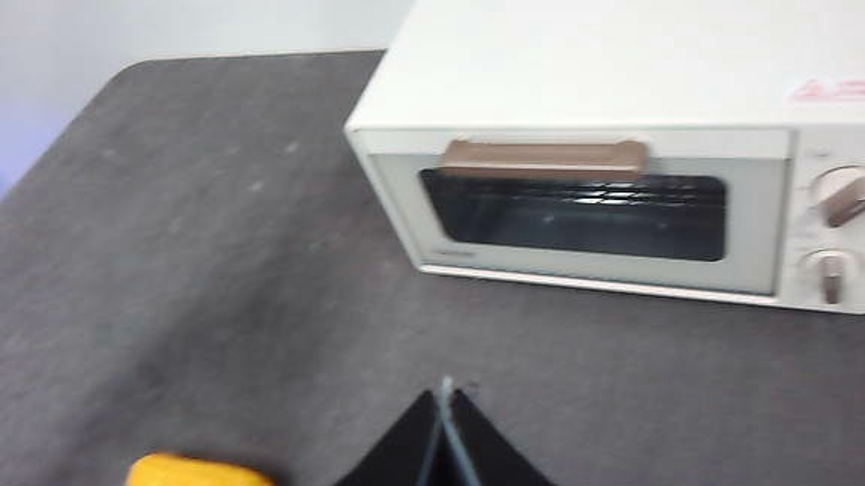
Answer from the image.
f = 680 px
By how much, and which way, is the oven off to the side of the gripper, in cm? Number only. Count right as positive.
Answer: 11.8
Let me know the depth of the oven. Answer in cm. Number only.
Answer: 41.4
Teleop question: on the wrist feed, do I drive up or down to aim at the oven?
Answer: up
